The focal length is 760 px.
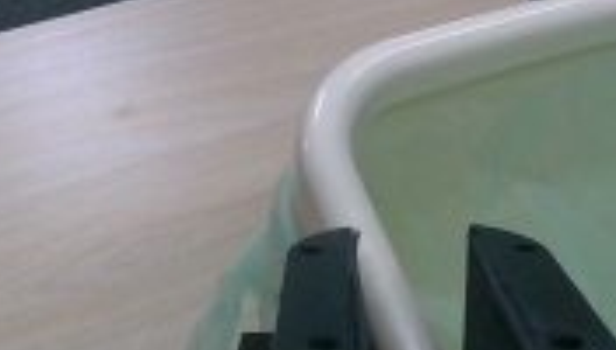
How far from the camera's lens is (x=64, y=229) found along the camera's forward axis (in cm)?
31.9

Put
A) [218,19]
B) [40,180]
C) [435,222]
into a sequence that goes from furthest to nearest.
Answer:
1. [218,19]
2. [40,180]
3. [435,222]

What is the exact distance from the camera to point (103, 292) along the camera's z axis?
298mm

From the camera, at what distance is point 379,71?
0.14 meters

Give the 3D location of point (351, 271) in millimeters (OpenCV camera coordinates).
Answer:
(5, 12, 91)

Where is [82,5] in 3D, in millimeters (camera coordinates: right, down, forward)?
(-429, -322, 1508)

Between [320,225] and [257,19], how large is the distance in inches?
12.54

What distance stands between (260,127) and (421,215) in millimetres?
208

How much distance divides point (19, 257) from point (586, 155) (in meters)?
0.23

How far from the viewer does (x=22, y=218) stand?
323 mm

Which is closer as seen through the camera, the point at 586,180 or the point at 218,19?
the point at 586,180

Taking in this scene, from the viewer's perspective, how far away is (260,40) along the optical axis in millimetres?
403

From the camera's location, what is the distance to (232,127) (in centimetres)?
35.9

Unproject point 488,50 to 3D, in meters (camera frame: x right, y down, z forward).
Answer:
(0.035, -0.024, 0.147)

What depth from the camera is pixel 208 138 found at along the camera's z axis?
13.95 inches

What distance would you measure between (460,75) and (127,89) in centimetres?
25.9

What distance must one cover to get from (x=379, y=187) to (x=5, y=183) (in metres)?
0.23

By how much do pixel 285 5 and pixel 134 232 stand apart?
169 millimetres

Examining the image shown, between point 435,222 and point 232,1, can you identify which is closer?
point 435,222

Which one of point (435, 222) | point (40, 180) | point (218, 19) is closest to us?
point (435, 222)

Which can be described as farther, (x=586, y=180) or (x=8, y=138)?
(x=8, y=138)

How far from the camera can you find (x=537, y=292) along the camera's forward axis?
0.08 m

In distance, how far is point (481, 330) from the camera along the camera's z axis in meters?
0.09
